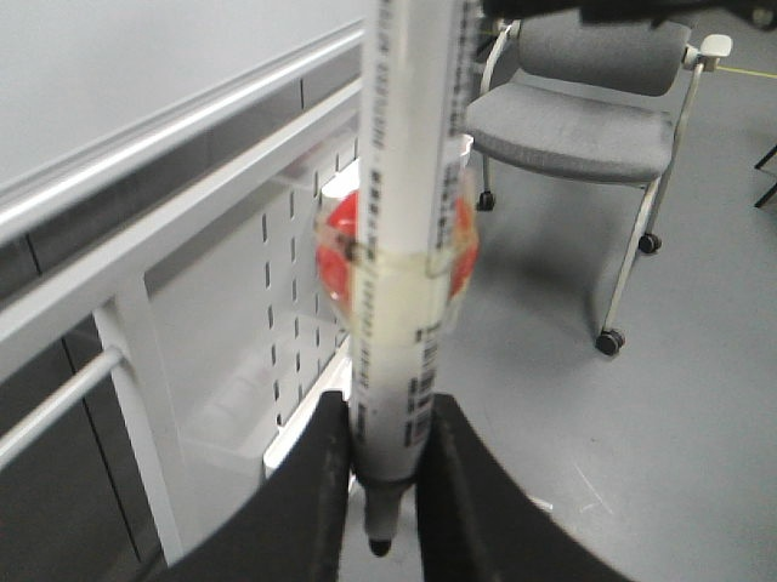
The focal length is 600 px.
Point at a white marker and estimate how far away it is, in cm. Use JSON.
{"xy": [419, 41], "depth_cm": 7.8}
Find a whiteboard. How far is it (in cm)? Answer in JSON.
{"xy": [90, 67], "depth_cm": 25.6}
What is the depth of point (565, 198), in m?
2.062
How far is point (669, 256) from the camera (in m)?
1.812
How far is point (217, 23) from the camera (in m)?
0.327
